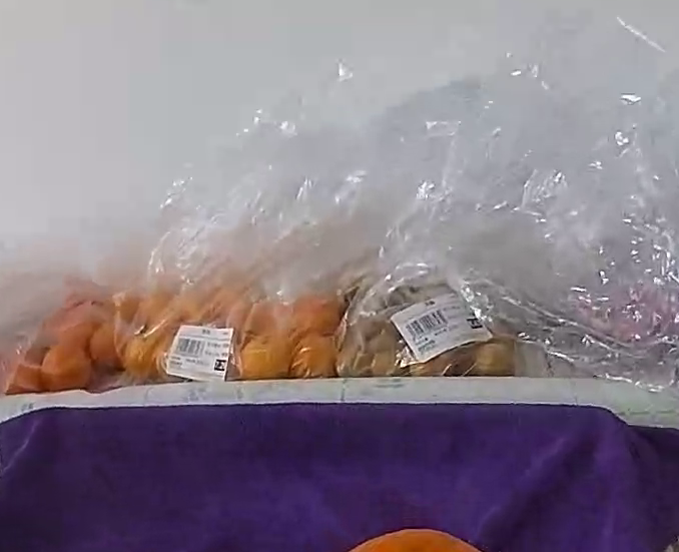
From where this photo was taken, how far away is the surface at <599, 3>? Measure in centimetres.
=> approx. 37.6 centimetres
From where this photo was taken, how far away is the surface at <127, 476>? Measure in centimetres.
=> approx. 32.0 centimetres
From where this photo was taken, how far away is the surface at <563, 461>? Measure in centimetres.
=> approx. 25.8 centimetres
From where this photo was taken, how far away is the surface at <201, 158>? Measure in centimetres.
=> approx. 44.8 centimetres
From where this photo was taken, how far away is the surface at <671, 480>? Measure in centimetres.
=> approx. 24.7 centimetres
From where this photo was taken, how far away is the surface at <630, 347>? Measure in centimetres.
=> approx. 28.8 centimetres
